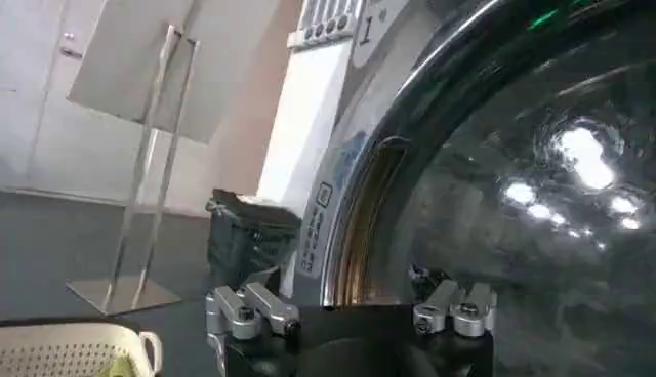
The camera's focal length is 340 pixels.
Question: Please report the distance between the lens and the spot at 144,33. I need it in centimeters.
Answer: 118.1 centimeters or so.

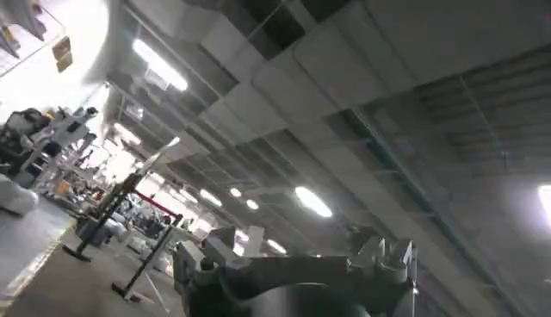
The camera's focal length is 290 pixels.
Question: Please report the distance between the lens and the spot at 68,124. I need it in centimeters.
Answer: 382.5 centimeters or so.

